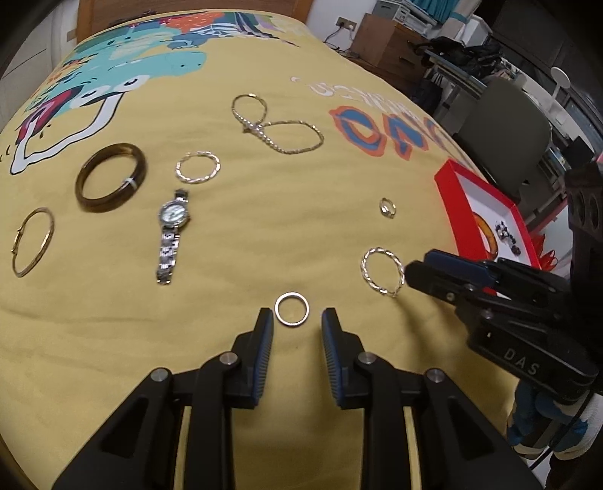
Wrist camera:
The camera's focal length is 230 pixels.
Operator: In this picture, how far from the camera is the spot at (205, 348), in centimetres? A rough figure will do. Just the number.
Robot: 12
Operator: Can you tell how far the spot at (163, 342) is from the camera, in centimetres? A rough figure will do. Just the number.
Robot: 11
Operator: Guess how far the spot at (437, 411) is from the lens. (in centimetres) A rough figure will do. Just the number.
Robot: 5
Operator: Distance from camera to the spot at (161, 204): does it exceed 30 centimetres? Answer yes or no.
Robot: no
